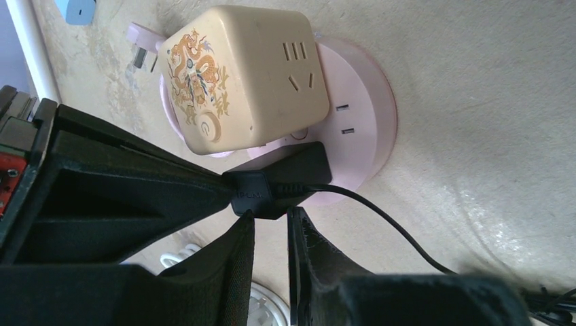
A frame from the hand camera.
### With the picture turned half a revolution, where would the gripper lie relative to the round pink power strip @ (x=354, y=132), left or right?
right

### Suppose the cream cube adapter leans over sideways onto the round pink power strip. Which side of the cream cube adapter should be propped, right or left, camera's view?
right

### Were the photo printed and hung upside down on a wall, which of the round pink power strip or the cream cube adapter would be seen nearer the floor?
the cream cube adapter

